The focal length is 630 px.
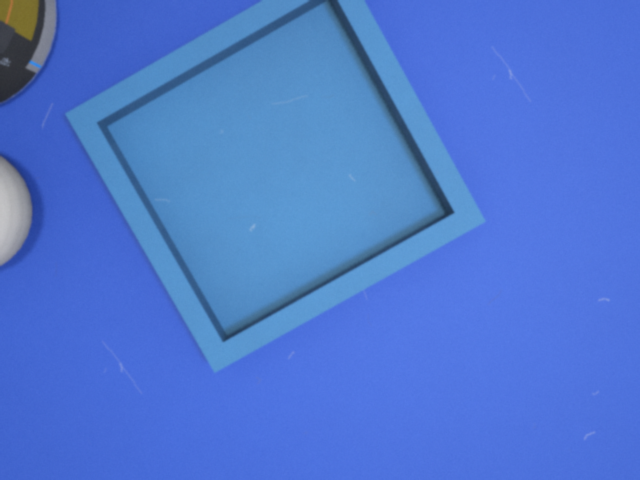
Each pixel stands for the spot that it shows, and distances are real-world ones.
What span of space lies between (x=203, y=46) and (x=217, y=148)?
33 mm

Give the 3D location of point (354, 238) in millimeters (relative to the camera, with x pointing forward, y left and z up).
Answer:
(213, -12, 1)

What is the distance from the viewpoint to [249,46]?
0.210 metres

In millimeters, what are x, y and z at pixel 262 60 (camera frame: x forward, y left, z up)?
(210, 19, 60)

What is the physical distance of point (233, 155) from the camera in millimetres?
212

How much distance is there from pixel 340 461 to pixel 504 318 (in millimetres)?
76

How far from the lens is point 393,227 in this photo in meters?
0.213

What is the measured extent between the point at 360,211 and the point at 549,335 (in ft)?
0.258

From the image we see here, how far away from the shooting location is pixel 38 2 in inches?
7.66

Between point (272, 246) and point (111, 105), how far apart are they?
69 millimetres

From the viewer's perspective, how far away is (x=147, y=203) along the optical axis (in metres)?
0.208

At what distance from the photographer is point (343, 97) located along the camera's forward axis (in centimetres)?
21.1

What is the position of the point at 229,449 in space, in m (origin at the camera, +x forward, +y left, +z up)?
(0.220, 0.032, -0.073)

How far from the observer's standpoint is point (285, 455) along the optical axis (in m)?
0.220

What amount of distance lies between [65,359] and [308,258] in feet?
0.301

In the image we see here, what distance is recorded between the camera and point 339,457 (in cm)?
22.0

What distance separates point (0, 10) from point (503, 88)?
157 mm

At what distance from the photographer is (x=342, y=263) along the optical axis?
0.700ft
